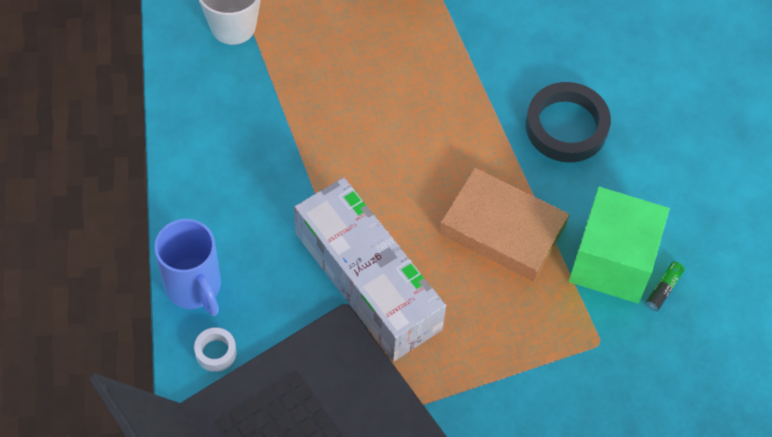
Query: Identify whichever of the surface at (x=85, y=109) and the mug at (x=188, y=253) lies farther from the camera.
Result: surface at (x=85, y=109)
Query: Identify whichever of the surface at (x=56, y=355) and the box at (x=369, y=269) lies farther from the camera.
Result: surface at (x=56, y=355)
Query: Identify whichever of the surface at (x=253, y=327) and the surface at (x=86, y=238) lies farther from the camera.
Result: surface at (x=86, y=238)
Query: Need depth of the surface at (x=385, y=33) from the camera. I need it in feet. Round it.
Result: 6
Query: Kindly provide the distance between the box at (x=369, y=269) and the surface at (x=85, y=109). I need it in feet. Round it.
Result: 5
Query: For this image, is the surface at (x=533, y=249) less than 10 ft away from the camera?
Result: Yes
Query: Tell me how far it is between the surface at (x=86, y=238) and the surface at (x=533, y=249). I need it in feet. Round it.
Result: 4
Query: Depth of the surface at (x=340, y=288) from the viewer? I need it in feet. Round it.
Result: 6
